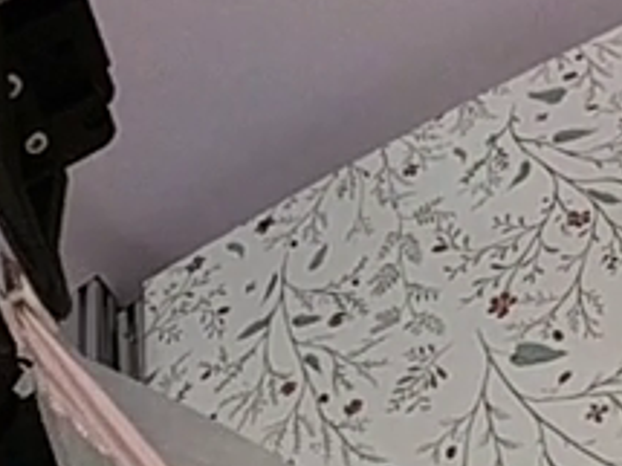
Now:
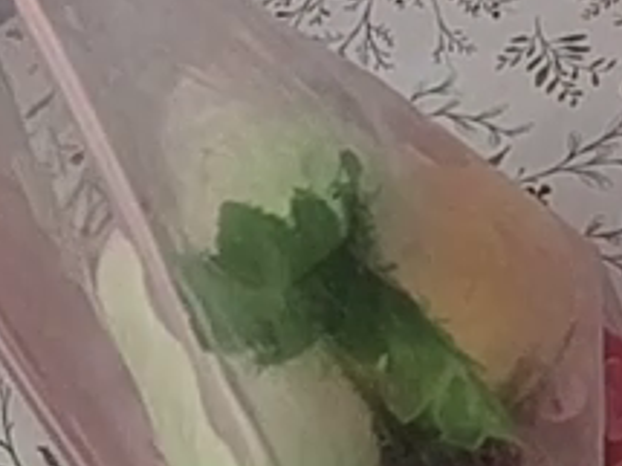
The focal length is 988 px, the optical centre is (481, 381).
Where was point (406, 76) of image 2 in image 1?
[613, 348]
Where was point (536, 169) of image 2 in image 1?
out of view
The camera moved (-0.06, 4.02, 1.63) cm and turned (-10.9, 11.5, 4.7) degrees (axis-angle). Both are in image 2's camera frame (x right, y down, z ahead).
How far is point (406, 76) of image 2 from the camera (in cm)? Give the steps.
In image 1: (613, 348)
Lens distortion: too large to triangulate
Depth: about 49.3 cm
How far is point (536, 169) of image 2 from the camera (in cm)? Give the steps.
In image 1: out of view, so can't triangulate
Depth: about 44.3 cm
